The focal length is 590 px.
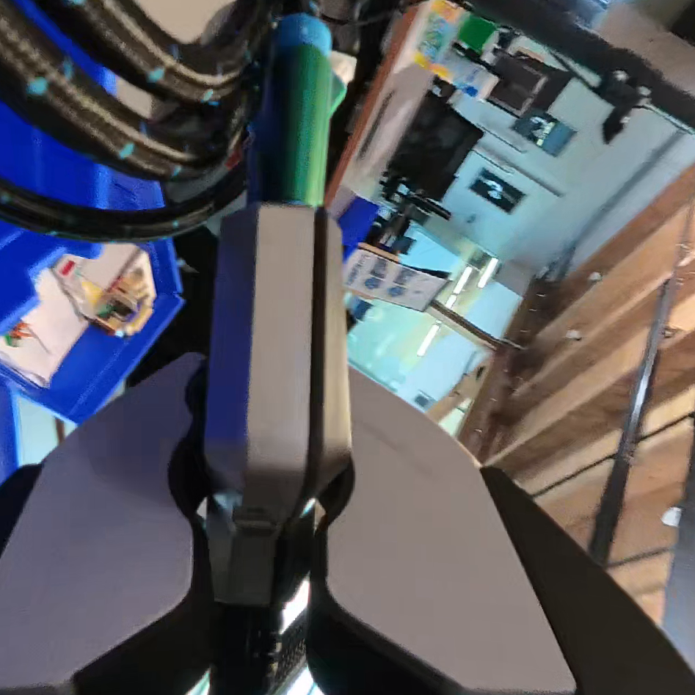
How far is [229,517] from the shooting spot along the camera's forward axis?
8.2cm

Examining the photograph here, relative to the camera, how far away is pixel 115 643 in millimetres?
61

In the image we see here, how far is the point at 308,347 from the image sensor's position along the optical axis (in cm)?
8.0

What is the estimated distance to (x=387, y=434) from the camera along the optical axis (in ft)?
0.336

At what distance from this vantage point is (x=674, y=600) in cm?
214.9

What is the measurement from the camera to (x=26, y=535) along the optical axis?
0.243 feet

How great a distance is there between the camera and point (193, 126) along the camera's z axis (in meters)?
0.091

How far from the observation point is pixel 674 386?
16.358ft

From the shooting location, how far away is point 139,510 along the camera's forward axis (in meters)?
0.080
